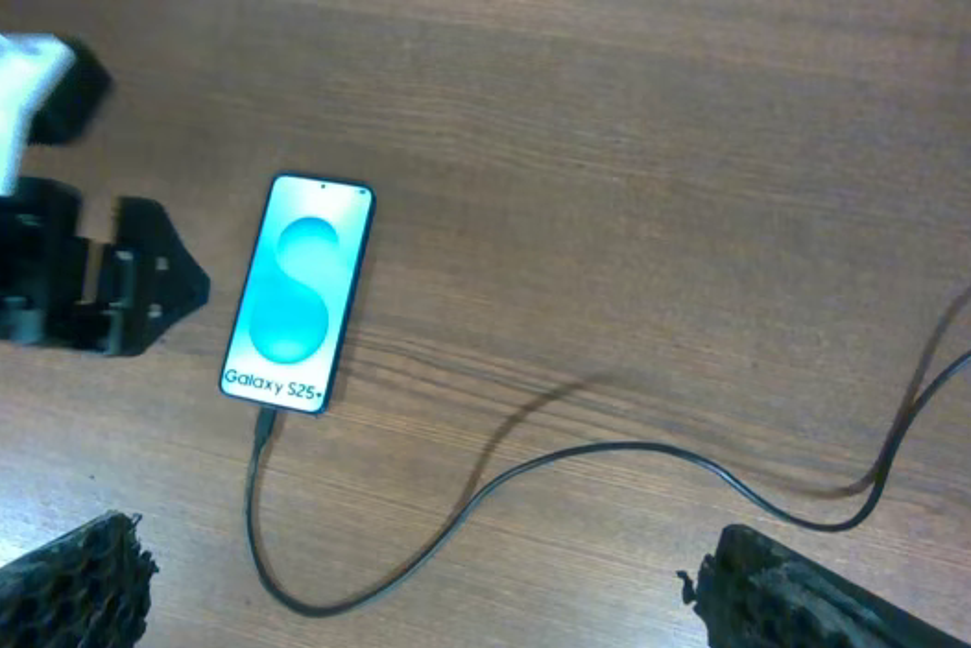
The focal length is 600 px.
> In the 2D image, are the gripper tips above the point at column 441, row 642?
Yes
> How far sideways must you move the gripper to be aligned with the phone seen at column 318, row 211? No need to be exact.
Left: 79 mm
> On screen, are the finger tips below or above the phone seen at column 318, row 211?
Below
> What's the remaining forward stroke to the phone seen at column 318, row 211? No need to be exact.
337 mm
